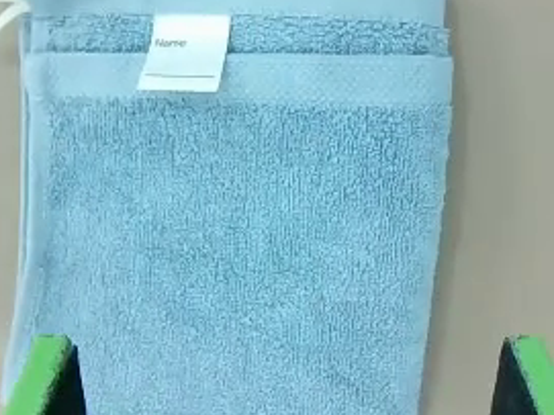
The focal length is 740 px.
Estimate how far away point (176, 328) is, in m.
0.274
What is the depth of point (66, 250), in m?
0.280
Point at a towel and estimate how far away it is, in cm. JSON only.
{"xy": [232, 244], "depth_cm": 27.2}
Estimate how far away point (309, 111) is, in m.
0.264
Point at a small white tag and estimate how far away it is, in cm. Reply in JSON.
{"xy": [191, 43], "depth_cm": 27.2}
